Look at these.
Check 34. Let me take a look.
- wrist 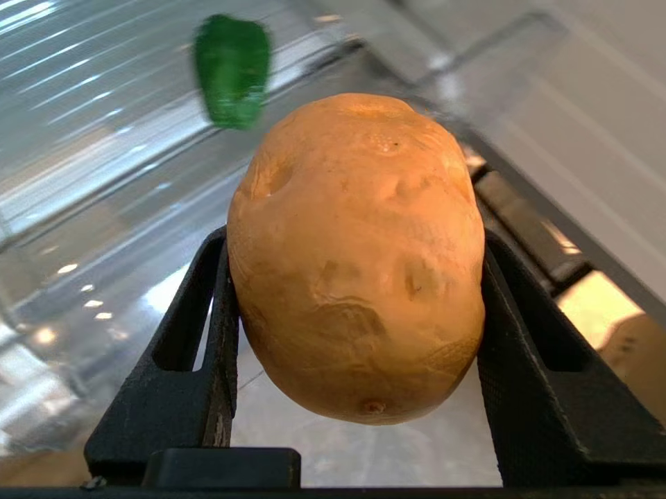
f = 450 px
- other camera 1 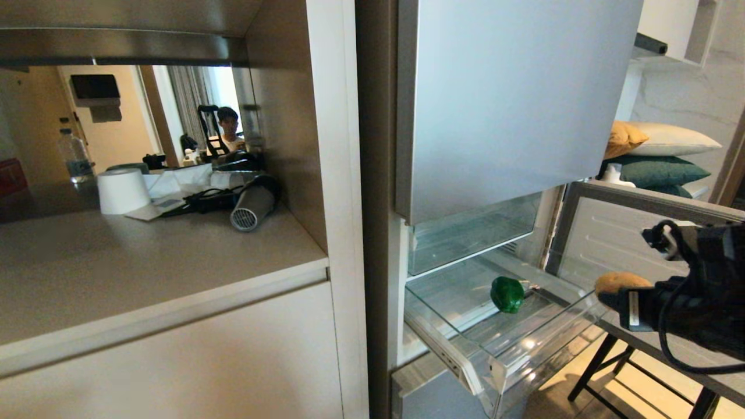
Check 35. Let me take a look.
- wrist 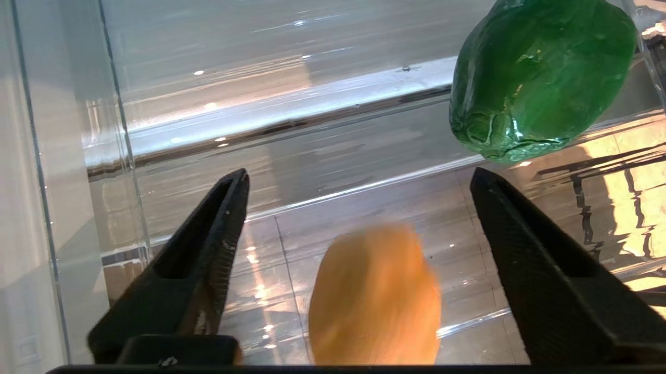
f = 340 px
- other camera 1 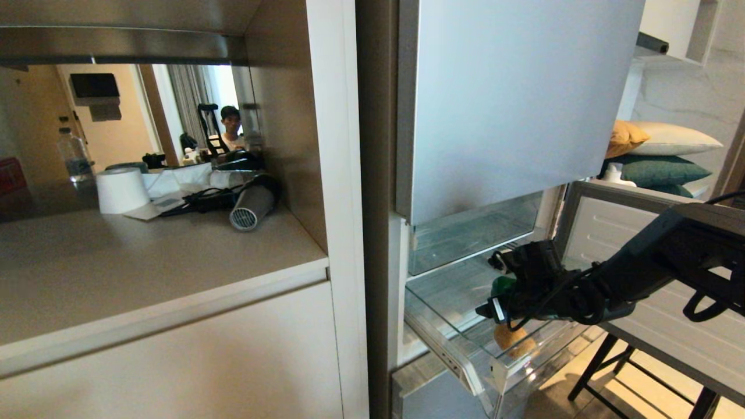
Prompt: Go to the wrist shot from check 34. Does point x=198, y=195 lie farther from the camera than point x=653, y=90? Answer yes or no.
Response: Yes

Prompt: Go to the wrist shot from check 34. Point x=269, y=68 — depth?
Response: Approximately 39.8 cm

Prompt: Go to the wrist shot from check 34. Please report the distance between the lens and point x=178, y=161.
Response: Approximately 47.7 cm

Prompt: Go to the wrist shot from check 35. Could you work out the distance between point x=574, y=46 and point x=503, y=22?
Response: Approximately 3.1 cm

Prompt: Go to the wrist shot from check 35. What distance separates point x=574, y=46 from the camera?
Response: Approximately 13.8 cm

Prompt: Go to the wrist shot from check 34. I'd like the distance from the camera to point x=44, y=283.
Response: Approximately 41.1 cm

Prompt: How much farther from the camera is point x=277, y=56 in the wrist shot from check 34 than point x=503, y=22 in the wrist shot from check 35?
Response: 34.3 cm

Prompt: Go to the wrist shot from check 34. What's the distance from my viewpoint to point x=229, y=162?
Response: Approximately 48.5 cm

